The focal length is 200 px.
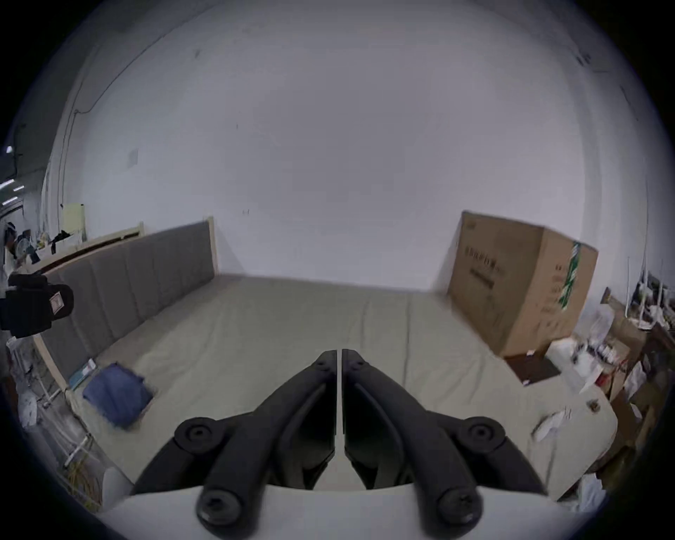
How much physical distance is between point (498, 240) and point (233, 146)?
1.464 meters

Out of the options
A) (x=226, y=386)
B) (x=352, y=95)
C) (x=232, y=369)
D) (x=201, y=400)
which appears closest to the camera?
(x=201, y=400)

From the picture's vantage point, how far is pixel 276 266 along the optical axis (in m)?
1.167

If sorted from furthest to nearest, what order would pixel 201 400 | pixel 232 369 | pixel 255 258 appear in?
pixel 255 258 → pixel 232 369 → pixel 201 400

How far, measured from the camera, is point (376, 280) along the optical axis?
3.724 feet

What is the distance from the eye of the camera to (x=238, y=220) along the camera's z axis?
43.25 inches

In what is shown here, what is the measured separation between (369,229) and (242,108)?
1.089 meters

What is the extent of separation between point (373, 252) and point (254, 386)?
86.8cm

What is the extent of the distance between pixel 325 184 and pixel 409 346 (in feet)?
2.831

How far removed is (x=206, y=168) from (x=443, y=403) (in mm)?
1613

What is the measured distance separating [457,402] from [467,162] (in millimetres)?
1131

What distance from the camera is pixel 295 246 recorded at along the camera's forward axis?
1.119 m

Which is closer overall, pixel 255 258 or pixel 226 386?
pixel 226 386

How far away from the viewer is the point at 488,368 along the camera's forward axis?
1.636 feet

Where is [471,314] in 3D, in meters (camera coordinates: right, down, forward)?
(0.646, 0.212, 0.812)

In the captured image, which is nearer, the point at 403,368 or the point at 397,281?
the point at 403,368

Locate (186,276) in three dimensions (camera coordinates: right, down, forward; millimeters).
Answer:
(-827, 33, 895)

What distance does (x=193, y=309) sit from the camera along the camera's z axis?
29.85 inches

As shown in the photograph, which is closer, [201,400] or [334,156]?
[201,400]

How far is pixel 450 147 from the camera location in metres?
0.841

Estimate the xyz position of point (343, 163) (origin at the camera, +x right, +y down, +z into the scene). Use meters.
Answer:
(0.032, -0.558, 0.947)

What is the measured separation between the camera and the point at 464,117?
2.474ft

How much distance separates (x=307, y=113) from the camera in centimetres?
86.2
